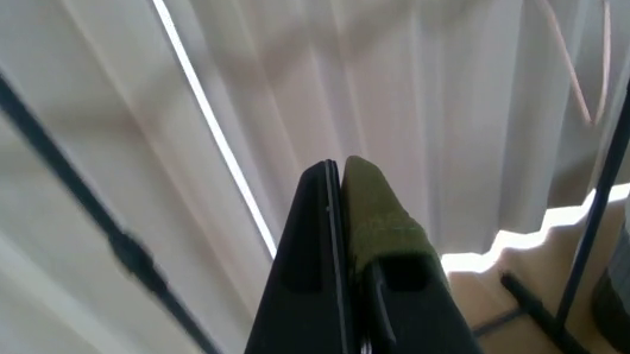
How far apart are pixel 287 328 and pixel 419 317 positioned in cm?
2.6

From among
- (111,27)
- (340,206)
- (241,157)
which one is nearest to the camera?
(340,206)

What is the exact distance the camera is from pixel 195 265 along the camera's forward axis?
834mm

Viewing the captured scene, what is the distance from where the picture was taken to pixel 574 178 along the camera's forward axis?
1.15m

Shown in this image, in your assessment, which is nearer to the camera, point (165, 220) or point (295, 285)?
point (295, 285)

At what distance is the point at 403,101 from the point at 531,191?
0.57m

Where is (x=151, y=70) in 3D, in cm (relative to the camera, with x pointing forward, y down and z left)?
(57.5, -15.7, 24.2)

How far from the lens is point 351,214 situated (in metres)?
0.10

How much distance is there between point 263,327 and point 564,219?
140.3cm

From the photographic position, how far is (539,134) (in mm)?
953

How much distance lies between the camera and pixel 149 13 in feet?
1.71

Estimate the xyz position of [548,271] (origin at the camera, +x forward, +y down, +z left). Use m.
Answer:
(1.131, 0.274, -0.676)

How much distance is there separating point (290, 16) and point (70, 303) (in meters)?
0.68

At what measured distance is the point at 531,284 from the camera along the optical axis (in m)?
1.11

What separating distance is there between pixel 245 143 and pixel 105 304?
1.533ft

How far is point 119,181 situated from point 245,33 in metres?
0.32

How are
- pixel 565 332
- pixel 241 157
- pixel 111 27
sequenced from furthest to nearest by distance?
pixel 565 332, pixel 241 157, pixel 111 27

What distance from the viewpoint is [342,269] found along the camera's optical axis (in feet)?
0.29

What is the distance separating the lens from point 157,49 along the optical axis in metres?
0.55

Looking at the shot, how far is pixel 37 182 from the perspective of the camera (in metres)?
0.62

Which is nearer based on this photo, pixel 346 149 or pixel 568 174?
pixel 346 149

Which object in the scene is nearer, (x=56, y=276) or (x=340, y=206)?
(x=340, y=206)

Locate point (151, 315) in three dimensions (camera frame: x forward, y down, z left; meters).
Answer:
(0.879, 0.317, 0.377)
